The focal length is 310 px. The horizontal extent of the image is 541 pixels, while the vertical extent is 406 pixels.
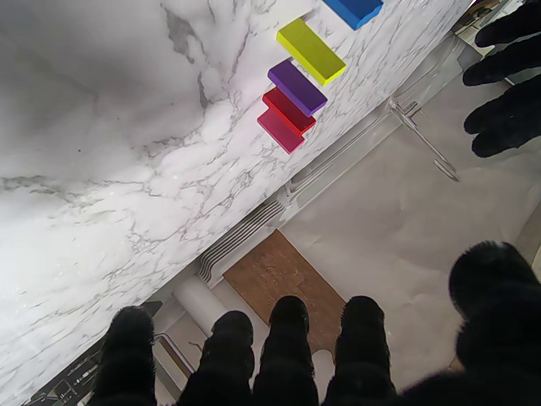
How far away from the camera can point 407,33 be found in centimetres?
44.5

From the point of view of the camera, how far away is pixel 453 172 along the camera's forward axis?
33.13 inches

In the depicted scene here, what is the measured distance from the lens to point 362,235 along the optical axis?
2.427ft

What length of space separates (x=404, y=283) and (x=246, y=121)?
0.615m

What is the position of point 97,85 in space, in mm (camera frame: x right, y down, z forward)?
(-69, -47, 124)

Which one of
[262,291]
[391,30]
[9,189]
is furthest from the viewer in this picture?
[262,291]

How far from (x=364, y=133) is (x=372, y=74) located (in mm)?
368

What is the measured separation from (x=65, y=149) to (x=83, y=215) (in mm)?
66

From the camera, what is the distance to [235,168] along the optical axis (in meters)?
0.351

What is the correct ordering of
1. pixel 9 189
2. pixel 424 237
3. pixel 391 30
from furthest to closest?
1. pixel 424 237
2. pixel 391 30
3. pixel 9 189

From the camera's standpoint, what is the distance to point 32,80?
103 millimetres

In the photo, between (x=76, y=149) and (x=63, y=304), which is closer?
(x=76, y=149)

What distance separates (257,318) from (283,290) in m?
0.081

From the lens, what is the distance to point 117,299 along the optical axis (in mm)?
409

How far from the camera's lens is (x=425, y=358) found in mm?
657

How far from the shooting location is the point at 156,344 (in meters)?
0.601

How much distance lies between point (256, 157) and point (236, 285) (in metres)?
0.363

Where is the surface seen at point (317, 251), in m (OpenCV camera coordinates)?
(0.110, 0.114, 0.714)

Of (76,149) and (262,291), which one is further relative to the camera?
(262,291)

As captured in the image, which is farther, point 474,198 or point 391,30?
point 474,198

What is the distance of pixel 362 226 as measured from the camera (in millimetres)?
749

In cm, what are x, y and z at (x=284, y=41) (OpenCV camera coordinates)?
(0.9, -10.1, 19.3)

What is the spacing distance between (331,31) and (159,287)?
0.512 metres
